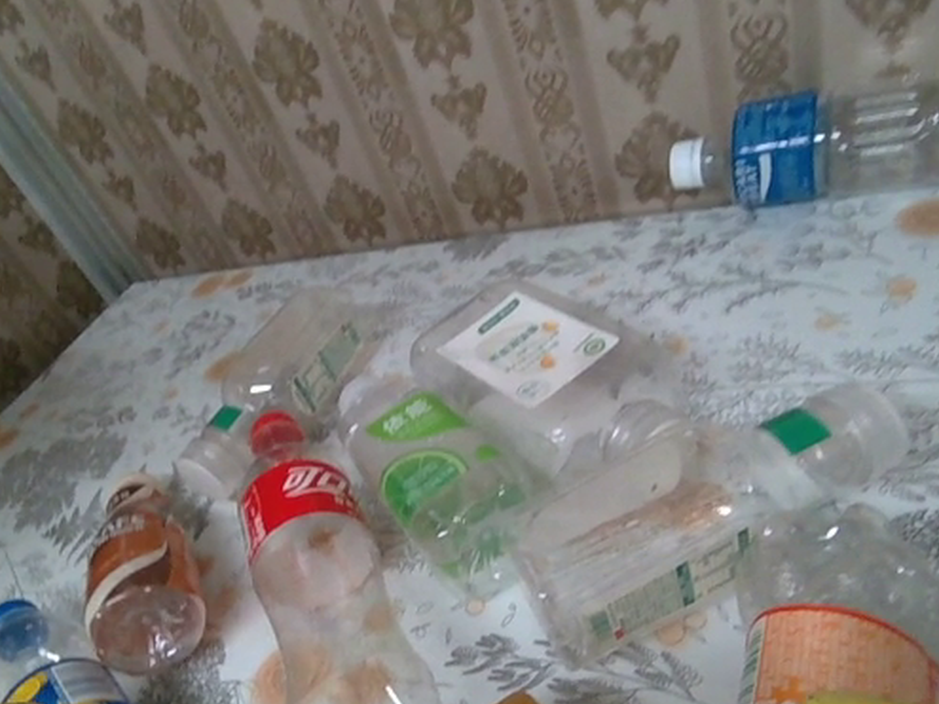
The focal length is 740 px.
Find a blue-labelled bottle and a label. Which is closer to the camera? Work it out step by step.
Blue-labelled bottle: pixel (805, 147), depth ≈ 43.5 cm
Label: pixel (805, 649), depth ≈ 21.8 cm
Depths: 21.8 < 43.5
Answer: label
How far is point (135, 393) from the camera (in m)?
0.645
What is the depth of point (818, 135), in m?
0.431
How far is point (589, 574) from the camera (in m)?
0.270
